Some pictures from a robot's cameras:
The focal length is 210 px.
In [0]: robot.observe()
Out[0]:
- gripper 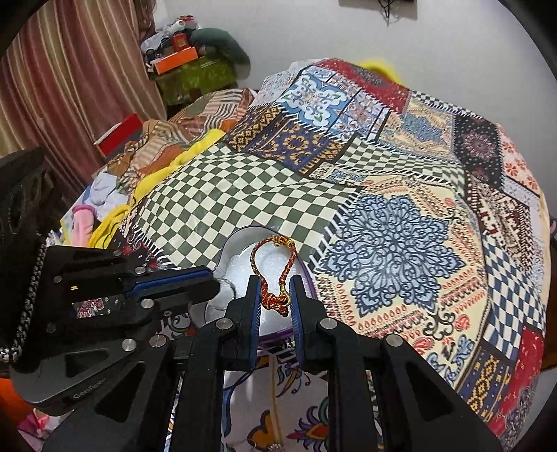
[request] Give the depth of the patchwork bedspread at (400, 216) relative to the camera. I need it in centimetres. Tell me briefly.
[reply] About 18.9 cm.
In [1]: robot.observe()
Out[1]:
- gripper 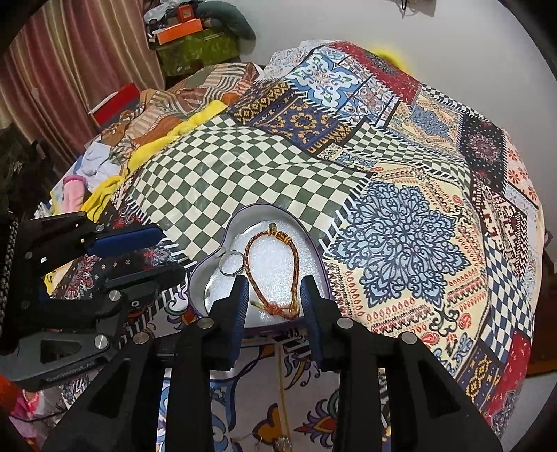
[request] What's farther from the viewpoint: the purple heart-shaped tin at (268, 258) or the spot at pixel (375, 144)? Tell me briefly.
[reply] The more distant is the spot at pixel (375, 144).
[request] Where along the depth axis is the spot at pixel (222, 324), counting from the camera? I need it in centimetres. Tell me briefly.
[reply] That's 8.0 cm.
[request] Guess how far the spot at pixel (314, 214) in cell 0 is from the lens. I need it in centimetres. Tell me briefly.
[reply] Somewhere near 20.7 cm.
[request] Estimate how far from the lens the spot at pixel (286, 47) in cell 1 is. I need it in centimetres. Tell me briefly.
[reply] Around 102.8 cm.
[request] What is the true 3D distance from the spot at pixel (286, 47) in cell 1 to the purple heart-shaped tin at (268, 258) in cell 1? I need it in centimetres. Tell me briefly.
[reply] 150.0 cm or so.
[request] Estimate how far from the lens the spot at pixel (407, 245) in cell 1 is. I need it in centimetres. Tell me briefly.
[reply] That's 15.9 cm.
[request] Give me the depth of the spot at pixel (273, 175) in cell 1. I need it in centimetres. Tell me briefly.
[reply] The camera is 22.2 cm from the spot at pixel (273, 175) in cell 1.
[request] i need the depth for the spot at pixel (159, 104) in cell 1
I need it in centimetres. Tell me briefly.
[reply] The depth is 64.7 cm.
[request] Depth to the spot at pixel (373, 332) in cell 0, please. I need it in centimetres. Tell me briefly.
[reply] Maybe 13.1 cm.
